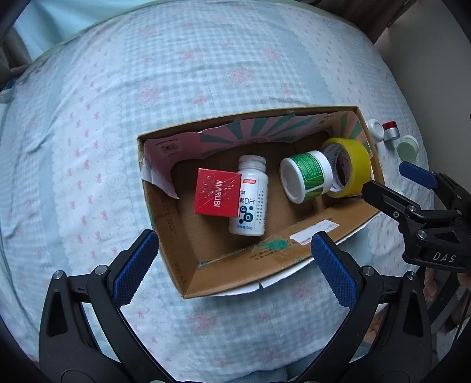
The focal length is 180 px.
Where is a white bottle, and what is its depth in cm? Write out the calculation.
Pixel: (249, 222)
Opposite edges: (246, 235), (253, 155)
Size in the image = √((253 - 246)² + (235 - 155)²) = 80 px
Real size ≈ 10.6 cm
Depth = focal length · real size / size in the image = 180 · 10.6 / 80 = 23.9 cm
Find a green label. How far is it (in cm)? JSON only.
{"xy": [309, 166], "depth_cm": 22.5}
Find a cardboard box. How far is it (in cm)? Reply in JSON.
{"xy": [206, 259], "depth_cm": 24.4}
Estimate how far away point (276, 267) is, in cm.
17.1
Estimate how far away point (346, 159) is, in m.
0.23
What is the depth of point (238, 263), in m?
0.20
